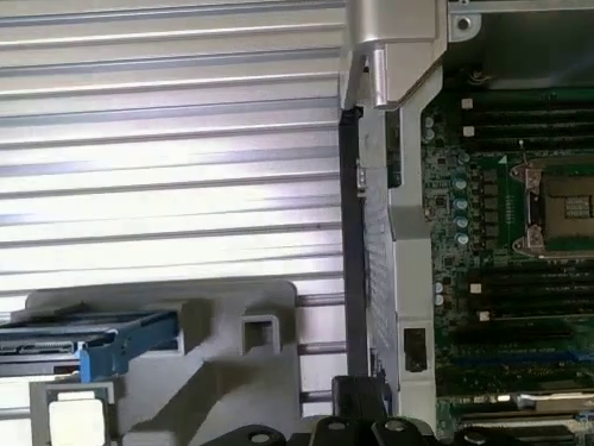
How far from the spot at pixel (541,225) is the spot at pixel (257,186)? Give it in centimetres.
Approximately 22.2 centimetres
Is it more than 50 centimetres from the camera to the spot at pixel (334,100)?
Nope
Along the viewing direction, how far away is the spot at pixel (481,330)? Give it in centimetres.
Approximately 34.7 centimetres
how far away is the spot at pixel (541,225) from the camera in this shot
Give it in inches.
Approximately 13.7 inches
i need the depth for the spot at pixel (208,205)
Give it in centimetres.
Approximately 38.0 centimetres
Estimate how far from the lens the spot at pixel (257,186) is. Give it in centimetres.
Approximately 37.9 centimetres
